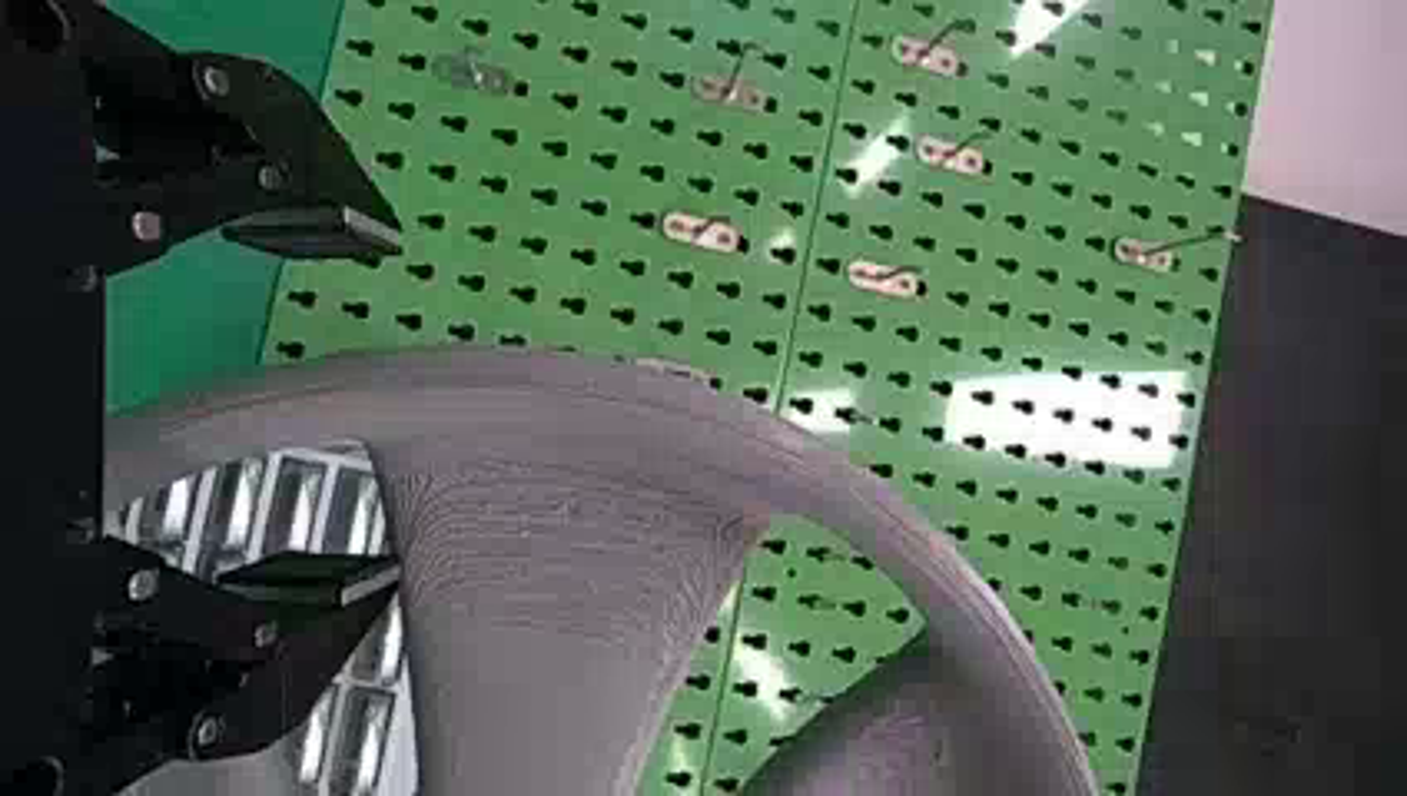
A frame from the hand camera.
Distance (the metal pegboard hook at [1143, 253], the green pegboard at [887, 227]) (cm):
29.8
